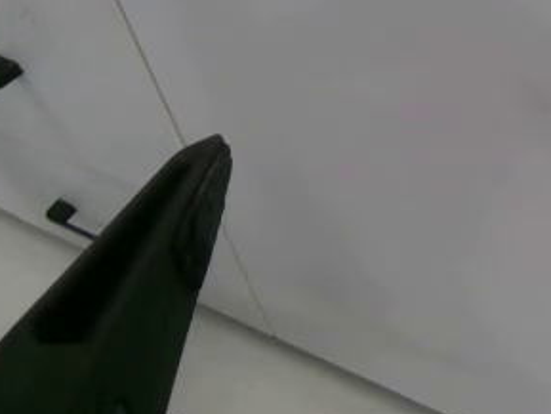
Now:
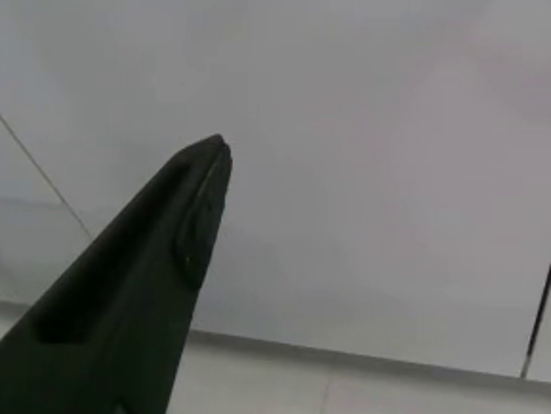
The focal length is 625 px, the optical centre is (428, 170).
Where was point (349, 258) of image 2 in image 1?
[505, 346]
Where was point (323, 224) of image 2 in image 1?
[488, 309]
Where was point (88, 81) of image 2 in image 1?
[279, 120]
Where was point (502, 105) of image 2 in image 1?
out of view
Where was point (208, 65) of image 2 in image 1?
[417, 138]
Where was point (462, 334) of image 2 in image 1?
out of view
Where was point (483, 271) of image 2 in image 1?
out of view
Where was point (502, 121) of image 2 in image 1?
out of view
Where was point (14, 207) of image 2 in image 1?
hidden
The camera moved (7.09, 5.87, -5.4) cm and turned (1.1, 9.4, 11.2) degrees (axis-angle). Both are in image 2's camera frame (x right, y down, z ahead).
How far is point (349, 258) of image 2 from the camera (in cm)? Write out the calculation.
Match in image 1: (505, 346)
Lens distortion: small
Without the rotation = (505, 346) rotated by (-1.1, -9.4, -11.2) degrees = (437, 349)
Disparity in y = 349 - 258 = 91 px
Pixels from centre = 349 - 170 = 179 px
Depth = (focal length * move down - pixels from centre * move ahead) / disparity = (625 * 5.87 - 179 * (-5.4)) / 91 = (3668.75 - (-966.6)) / 91 = 4635.35 / 91 = 50.9 cm
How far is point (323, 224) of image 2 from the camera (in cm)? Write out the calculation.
Match in image 1: (488, 309)
Lens distortion: small
Without the rotation = (488, 309) rotated by (-1.1, -9.4, -11.2) degrees = (413, 316)
Disparity in y = 316 - 224 = 92 px
Pixels from centre = 316 - 170 = 146 px
Depth = (focal length * move down - pixels from centre * move ahead) / disparity = (625 * 5.87 - 146 * (-5.4)) / 92 = (3668.75 - (-788.4)) / 92 = 4457.15 / 92 = 48.4 cm
